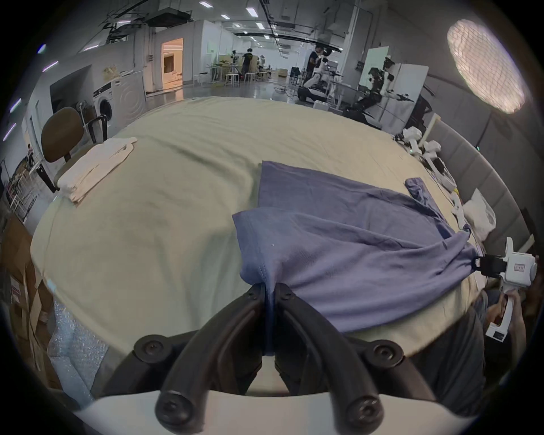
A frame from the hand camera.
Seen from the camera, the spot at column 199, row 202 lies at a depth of 240 millimeters.
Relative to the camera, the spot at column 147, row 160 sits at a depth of 296 millimeters.
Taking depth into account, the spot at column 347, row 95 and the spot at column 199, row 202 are 4655 millimeters apart.
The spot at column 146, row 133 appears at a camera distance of 392 millimeters.
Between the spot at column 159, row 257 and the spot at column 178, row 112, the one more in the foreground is the spot at column 159, row 257.
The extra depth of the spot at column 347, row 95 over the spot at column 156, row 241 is 2834 millimeters.
